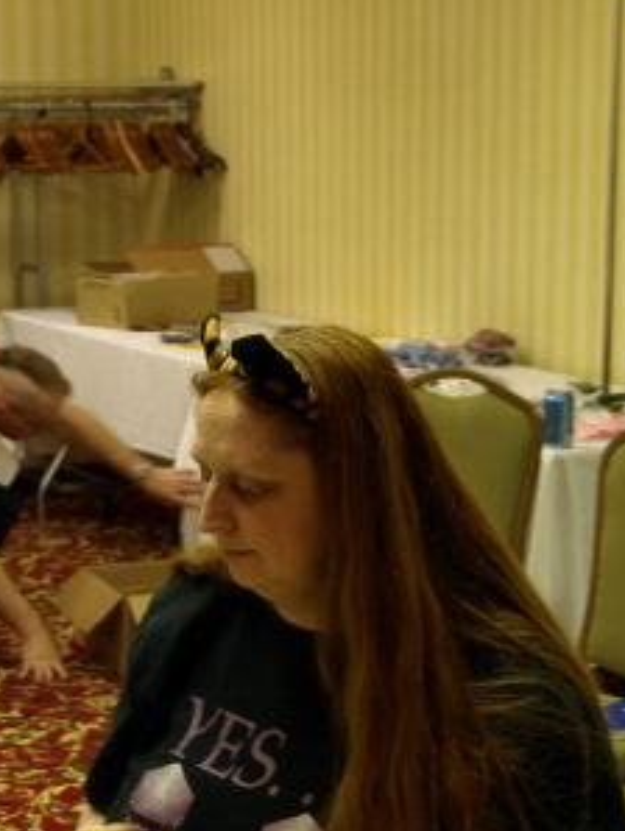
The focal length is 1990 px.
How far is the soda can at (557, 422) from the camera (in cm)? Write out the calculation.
Opposite edges: (557, 389), (557, 447)
True span ~ 14.5 cm
Apparent span = 447 - 389 = 58 px
Distance from the camera = focal length * true span / apparent span = 1990 * 14.5 / 58 = 497.5 cm
